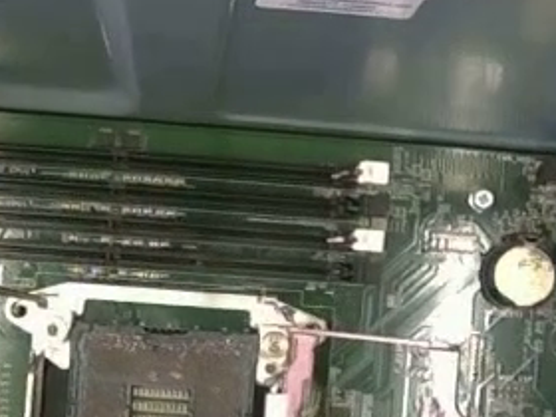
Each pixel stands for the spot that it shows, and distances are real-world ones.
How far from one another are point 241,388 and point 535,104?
0.118 m

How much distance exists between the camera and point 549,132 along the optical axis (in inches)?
9.70

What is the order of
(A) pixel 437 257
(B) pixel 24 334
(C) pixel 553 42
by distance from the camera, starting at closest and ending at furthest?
(C) pixel 553 42
(B) pixel 24 334
(A) pixel 437 257

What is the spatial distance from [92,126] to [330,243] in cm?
8.5

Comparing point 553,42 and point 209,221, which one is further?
point 209,221

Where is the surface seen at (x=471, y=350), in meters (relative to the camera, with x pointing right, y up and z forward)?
(0.063, -0.047, 0.262)

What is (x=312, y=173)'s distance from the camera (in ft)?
0.844

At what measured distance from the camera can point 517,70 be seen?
182 mm

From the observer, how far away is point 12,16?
171 mm

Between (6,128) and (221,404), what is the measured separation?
11.2 cm

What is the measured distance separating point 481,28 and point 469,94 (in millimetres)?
53

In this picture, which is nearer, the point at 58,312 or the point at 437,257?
the point at 58,312

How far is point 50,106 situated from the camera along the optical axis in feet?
0.817

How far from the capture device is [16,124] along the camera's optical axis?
0.249 metres

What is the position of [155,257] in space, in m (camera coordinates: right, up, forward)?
(-0.039, -0.016, 0.250)

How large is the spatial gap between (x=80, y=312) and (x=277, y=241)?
0.219 ft

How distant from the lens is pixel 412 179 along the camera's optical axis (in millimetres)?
265

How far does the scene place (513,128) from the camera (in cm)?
24.5

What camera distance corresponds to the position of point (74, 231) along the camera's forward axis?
247 millimetres

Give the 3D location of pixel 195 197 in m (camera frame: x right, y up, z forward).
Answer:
(-0.027, 0.003, 0.253)

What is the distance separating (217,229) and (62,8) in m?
0.104

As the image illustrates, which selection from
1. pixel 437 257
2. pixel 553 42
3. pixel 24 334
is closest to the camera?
pixel 553 42
